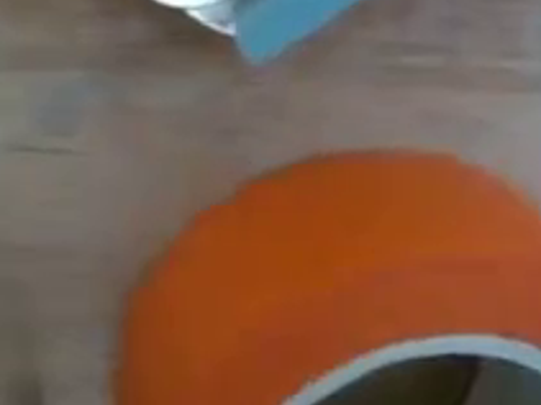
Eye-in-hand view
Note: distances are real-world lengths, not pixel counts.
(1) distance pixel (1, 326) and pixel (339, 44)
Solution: Best guess: 1.9 inches.
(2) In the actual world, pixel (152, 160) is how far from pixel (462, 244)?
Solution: 1.3 inches or so.
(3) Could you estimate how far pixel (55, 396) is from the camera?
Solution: I'd estimate 3.9 inches.
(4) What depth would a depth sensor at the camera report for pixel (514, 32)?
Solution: It's roughly 3.7 inches from the lens.
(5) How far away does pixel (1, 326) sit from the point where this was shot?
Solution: The depth is 3.6 inches.
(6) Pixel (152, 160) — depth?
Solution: About 3.5 inches from the camera.
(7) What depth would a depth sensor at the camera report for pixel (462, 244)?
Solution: Close to 3.1 inches.
